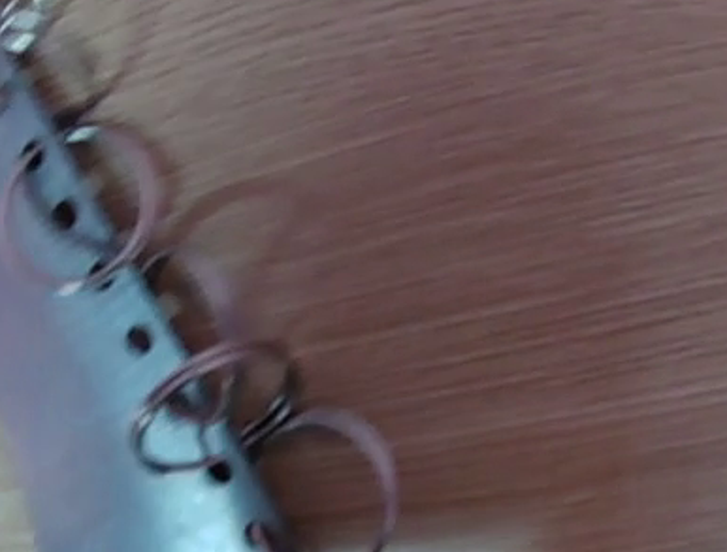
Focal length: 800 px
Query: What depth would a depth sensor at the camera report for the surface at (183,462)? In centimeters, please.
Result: About 10.5 centimeters
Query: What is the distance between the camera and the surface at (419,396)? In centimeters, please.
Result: About 9.7 centimeters
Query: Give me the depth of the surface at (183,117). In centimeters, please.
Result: About 10.0 centimeters
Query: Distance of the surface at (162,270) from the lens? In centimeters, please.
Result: About 10.3 centimeters
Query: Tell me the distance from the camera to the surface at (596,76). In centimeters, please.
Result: About 8.7 centimeters
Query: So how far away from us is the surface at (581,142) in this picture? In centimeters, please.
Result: About 8.9 centimeters
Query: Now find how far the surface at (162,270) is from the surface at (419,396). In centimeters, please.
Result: About 3.7 centimeters
